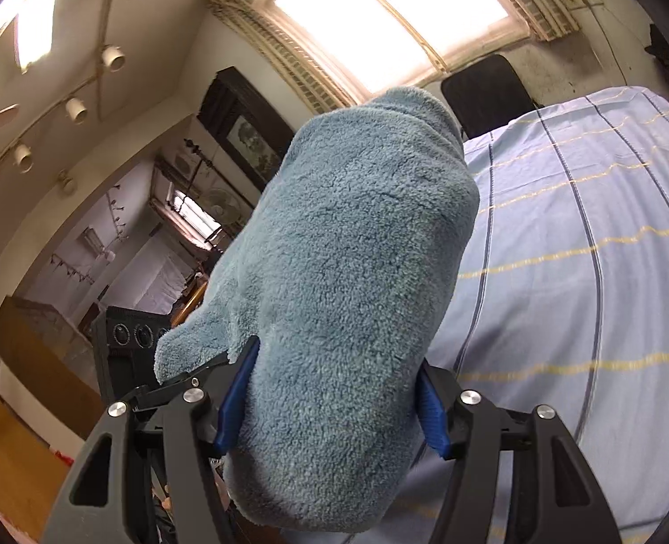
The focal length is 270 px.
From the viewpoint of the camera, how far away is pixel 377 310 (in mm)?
92

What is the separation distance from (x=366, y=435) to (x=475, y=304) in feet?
0.932

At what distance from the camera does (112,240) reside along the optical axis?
3111 millimetres

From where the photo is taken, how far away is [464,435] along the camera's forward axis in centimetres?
6.2

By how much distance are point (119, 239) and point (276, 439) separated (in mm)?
4776

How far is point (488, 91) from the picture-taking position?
935mm

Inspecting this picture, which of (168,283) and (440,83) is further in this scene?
(168,283)

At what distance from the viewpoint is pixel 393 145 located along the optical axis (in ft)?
0.407

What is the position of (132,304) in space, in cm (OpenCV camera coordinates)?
(-320.5, 50.1, 346.1)

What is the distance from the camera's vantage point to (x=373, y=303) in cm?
9.3

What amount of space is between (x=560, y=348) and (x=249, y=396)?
27.1cm

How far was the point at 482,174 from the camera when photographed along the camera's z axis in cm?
50.2

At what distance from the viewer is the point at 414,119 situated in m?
0.134

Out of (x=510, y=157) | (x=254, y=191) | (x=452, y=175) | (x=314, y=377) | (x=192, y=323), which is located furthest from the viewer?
(x=254, y=191)

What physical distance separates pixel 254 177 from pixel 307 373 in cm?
215.5

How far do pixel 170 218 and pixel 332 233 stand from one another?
4367mm

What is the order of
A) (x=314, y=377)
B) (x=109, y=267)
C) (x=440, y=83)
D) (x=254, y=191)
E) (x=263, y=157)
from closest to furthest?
(x=314, y=377), (x=440, y=83), (x=263, y=157), (x=254, y=191), (x=109, y=267)

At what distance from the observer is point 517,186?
394 mm

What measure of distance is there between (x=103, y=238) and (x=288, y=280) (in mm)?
4188

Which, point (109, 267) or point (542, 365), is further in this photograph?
point (109, 267)

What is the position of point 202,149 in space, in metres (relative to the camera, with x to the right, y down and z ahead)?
(-1.183, -1.105, 2.095)

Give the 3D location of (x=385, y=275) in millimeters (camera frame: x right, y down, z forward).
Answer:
(18, 1, 96)

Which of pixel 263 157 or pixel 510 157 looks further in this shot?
pixel 263 157
